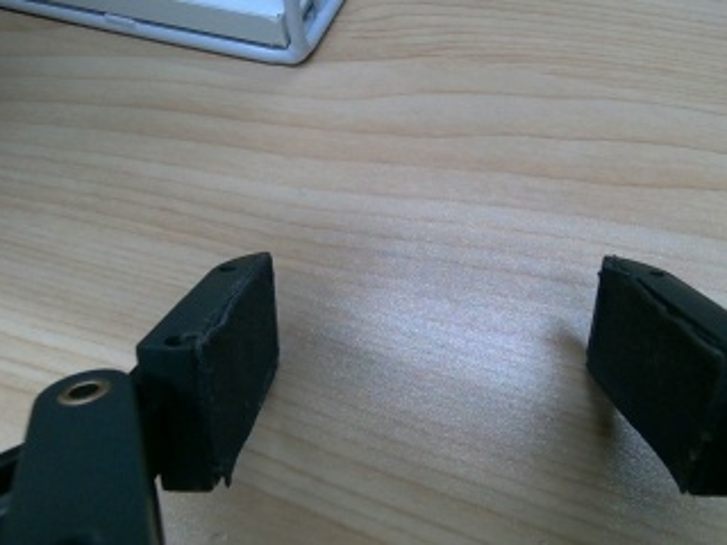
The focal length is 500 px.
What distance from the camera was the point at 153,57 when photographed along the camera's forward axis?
0.154 m

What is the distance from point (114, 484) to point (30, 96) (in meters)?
0.141

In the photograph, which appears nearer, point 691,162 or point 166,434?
point 166,434

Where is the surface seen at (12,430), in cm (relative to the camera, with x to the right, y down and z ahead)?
(-7.0, 3.2, 10.3)

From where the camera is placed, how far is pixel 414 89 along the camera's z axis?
0.472 feet

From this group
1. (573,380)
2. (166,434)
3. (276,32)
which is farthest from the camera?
(276,32)

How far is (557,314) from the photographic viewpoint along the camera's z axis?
109 mm

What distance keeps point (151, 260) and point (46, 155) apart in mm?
48

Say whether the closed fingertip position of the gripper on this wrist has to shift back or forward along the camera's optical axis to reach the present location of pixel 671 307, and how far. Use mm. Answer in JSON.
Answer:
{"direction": "back", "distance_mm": 42}

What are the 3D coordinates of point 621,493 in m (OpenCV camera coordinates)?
(0.049, 0.043, 0.091)

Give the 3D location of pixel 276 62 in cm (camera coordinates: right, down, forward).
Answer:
(-2.6, -6.3, 14.9)

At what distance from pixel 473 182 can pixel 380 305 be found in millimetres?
42

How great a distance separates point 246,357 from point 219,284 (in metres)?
0.012

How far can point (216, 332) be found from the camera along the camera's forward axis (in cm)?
6.9

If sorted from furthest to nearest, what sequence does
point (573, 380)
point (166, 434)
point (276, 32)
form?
point (276, 32)
point (573, 380)
point (166, 434)

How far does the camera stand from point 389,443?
98 millimetres

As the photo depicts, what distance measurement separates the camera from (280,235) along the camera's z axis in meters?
0.122

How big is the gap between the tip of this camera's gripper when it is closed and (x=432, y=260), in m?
0.011

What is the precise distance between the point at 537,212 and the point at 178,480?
98 millimetres

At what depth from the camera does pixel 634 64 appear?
0.480 ft

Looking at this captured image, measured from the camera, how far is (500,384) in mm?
102

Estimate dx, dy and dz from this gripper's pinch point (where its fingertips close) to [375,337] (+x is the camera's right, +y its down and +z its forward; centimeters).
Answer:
(-1.3, 0.8, -0.3)

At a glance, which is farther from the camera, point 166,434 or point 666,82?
point 666,82

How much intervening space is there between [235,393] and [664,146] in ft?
0.421

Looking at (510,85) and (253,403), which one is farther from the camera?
(510,85)

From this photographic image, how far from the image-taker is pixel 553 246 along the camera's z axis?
11.7 cm

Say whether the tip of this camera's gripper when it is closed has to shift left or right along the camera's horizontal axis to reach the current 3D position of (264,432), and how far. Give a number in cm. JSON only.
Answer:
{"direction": "left", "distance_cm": 3.6}
